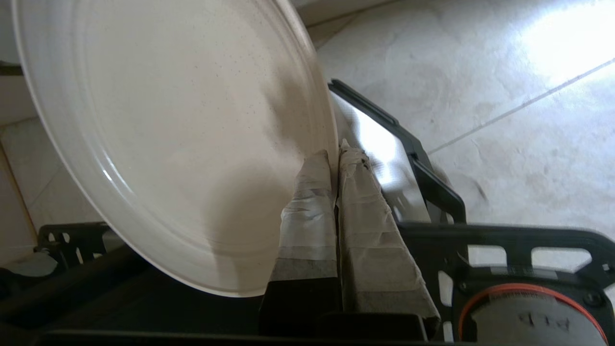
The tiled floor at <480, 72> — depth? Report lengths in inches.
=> Approximately 22.6 inches
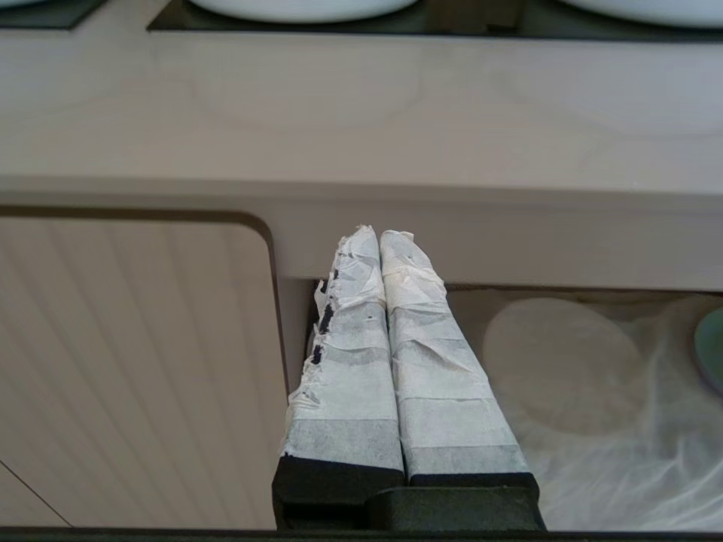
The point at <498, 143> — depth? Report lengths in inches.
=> Approximately 14.2 inches
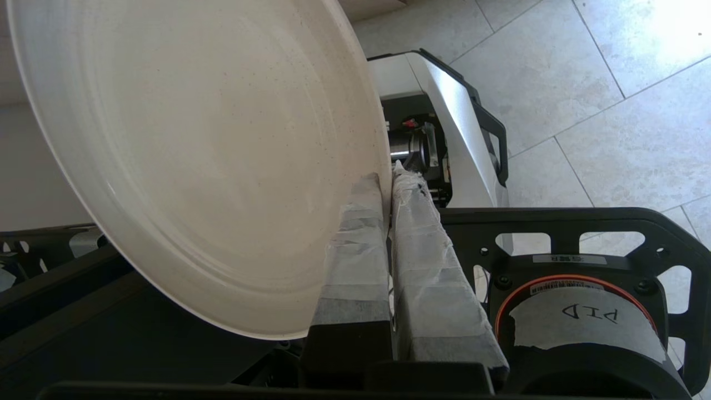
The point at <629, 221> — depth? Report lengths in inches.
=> Approximately 8.8 inches
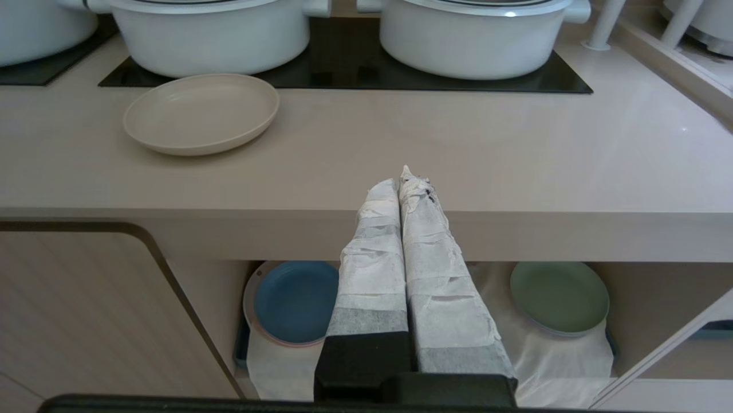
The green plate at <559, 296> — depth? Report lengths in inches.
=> Approximately 30.4 inches
